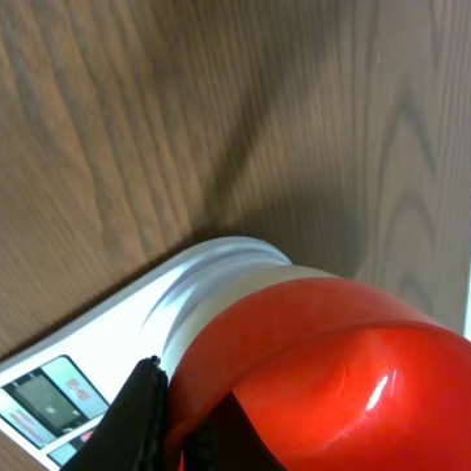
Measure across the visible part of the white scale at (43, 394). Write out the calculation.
Actual size ~ 20.7 cm
Edge pixels: (4, 432), (265, 243)
Apparent size = sqrt((265 - 4)**2 + (432 - 243)**2) = 322 px
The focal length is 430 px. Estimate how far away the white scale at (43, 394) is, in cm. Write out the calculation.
Depth = focal length * actual size / apparent size = 430 * 20.7 / 322 = 27.6 cm
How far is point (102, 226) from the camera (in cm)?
25.1
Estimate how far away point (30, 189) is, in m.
0.222
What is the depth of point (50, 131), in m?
0.214
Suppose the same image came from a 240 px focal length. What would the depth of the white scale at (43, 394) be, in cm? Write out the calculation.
Depth = focal length * actual size / apparent size = 240 * 20.7 / 322 = 15.4 cm
